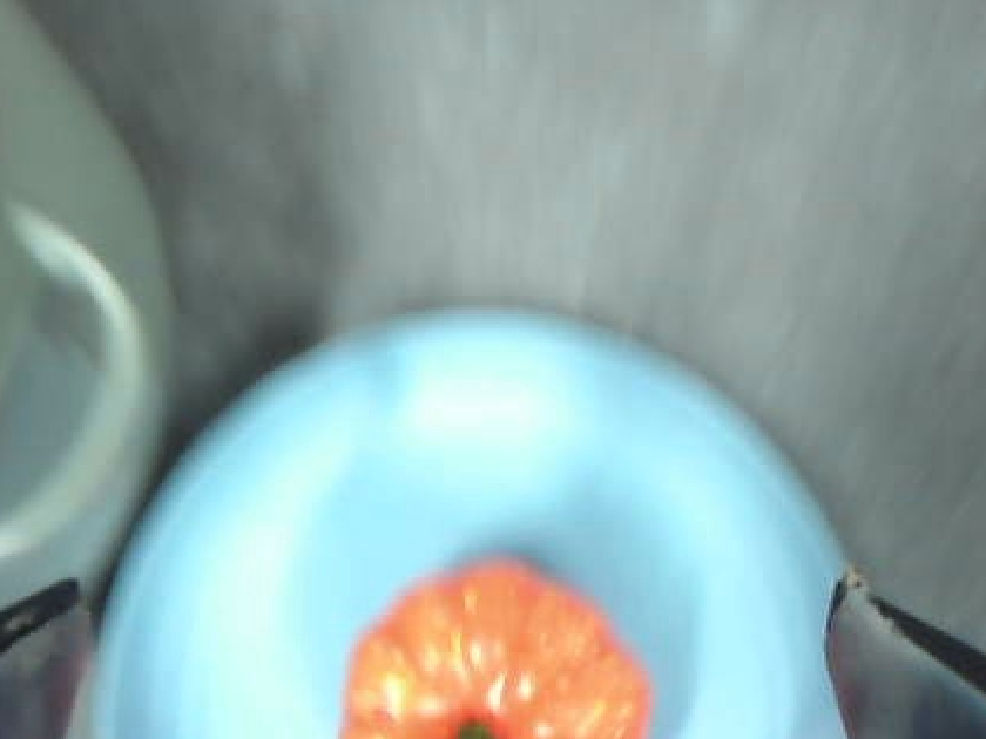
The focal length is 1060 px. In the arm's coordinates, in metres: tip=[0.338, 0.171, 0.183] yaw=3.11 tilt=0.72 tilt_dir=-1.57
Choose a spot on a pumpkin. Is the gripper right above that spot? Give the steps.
Pumpkin: pixel (496, 721)
Where the gripper would land: (470, 689)
Gap right in the image ~ 0.006 m
Gap up in the image ~ -0.007 m
Image right, in the arm's axes = (cos(yaw), sin(yaw)) = (cos(3.11), sin(3.11)) = (-1.000, 0.032)
Image up, in the arm's axes = (-sin(yaw), cos(yaw)) = (-0.032, -1.000)
Move = gap right * image right + gap up * image up = 0.006 * (-1.000, 0.032) + (-0.007) * (-0.032, -1.000) = (-0.006, 0.007) m
Target = tip + move = (0.338, 0.171) + (-0.006, 0.007) = (0.332, 0.178) m
Distance to move = sqrt((-0.006)**2 + 0.007**2) = 0.009 m
Lined up (within 0.02 m)? 0.009 < 0.02, so yes
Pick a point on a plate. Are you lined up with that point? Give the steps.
Plate: pixel (259, 552)
Where the gripper would land: (470, 689)
Gap right in the image ~ -0.061 m
Gap up in the image ~ 0.043 m
Image right, in the arm's axes = (cos(yaw), sin(yaw)) = (cos(3.11), sin(3.11)) = (-1.000, 0.032)
Image up, in the arm's axes = (-sin(yaw), cos(yaw)) = (-0.032, -1.000)
Move = gap right * image right + gap up * image up = -0.061 * (-1.000, 0.032) + 0.043 * (-0.032, -1.000) = (0.060, -0.045) m
Target = tip + move = (0.338, 0.171) + (0.060, -0.045) = (0.398, 0.126) m
Distance to move = sqrt(0.060**2 + (-0.045)**2) = 0.075 m
Lined up (within 0.02 m)? 0.075 >= 0.02, so no
